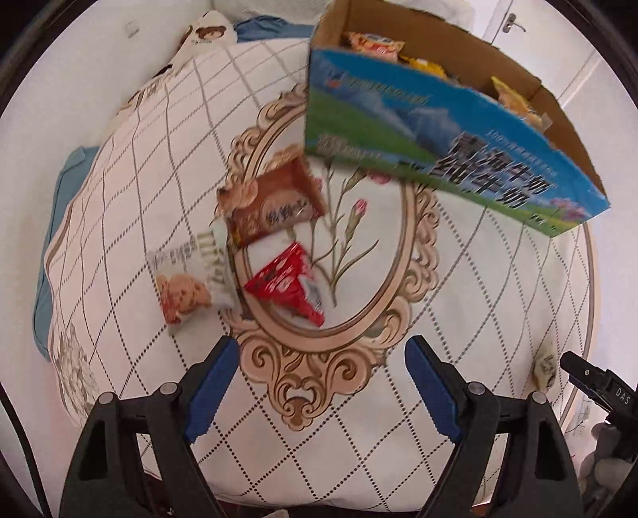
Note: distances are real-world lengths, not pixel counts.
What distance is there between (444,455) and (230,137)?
390 mm

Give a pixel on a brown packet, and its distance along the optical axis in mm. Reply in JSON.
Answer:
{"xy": [275, 203], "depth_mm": 200}

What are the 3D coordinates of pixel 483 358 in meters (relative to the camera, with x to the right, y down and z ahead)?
(0.149, 0.080, 0.178)

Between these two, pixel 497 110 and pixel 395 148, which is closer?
pixel 497 110

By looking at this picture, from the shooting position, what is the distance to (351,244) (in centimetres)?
20.0

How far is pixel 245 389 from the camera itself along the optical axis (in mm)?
184

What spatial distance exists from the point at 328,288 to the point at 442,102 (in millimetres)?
158

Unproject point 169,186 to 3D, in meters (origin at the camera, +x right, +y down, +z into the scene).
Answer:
(-0.159, -0.088, 0.210)

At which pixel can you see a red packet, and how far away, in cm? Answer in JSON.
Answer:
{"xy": [287, 283], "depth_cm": 18.6}

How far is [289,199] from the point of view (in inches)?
7.92

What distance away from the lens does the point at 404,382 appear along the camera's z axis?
184 millimetres

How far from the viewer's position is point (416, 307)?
19.1 cm

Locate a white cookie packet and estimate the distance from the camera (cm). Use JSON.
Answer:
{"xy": [187, 279], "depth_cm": 18.9}

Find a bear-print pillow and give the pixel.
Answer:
[207,31]

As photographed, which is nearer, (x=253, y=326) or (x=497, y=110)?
(x=497, y=110)

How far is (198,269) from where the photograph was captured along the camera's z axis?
0.192 meters

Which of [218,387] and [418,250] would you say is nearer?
[218,387]

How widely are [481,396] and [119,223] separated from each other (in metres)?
0.330

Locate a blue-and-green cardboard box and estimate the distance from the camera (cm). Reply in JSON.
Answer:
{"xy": [438, 132], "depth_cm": 12.9}

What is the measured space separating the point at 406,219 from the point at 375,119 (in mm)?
95

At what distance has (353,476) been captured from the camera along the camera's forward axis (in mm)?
167

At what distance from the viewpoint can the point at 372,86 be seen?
108 millimetres
